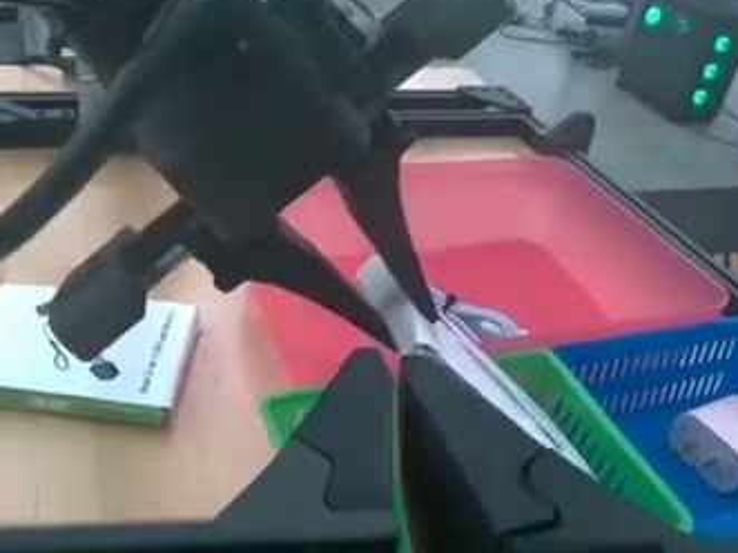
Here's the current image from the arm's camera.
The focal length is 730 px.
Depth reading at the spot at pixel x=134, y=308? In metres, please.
around 0.235 m
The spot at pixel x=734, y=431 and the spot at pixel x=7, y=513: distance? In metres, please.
around 0.363 m
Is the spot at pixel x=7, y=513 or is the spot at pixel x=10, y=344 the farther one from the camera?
the spot at pixel x=10, y=344
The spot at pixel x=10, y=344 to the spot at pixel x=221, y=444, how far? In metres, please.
around 0.129 m
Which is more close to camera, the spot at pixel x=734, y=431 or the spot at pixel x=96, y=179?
the spot at pixel x=734, y=431
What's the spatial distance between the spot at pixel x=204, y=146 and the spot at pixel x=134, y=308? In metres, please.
around 0.068 m
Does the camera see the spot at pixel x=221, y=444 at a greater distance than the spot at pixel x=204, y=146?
yes
